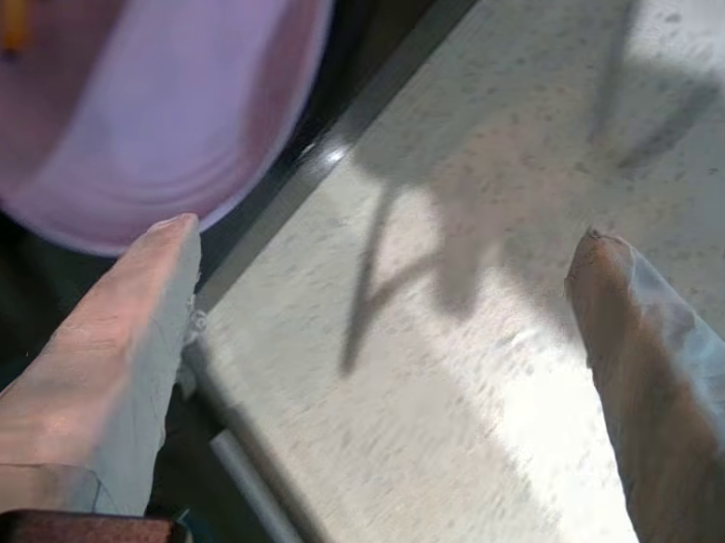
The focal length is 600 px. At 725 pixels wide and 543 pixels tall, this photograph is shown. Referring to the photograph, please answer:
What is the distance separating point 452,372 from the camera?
0.834 feet

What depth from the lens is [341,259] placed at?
0.857ft

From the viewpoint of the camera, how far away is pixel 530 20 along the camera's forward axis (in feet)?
0.67

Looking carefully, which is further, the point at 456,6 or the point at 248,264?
the point at 248,264

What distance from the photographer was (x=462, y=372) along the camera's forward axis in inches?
9.94

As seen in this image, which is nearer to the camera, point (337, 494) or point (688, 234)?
point (688, 234)

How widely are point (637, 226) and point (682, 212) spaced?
0.01 meters

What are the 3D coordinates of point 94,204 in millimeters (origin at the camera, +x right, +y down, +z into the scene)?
(-100, -25, 218)

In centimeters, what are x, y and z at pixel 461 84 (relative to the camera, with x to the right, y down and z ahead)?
(3.5, -6.8, 21.9)

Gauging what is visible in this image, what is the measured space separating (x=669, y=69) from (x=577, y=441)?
14.0cm

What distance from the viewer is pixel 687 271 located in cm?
20.5

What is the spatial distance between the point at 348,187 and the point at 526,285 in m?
0.08

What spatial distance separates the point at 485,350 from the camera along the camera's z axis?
0.803ft

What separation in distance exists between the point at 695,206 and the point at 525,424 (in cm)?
10.5

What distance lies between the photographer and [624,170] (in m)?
0.20

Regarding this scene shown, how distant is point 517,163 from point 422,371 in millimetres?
97

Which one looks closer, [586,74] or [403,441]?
[586,74]

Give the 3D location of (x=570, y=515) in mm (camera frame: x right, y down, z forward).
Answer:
(85, 101, 250)

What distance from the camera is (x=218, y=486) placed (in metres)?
0.30

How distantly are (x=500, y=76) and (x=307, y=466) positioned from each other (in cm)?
20.8

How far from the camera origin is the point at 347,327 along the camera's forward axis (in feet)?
0.89
